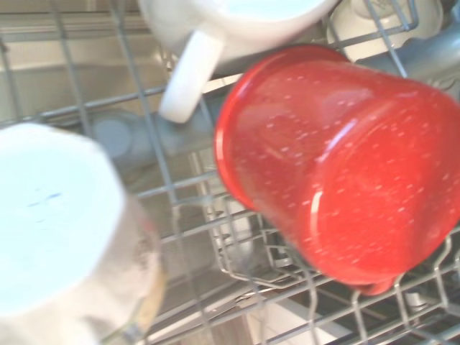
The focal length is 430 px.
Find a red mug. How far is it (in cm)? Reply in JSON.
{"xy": [338, 159], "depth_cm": 14.5}
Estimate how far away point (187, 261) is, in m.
0.58
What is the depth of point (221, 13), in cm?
17.7
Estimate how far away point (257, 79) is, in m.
0.20
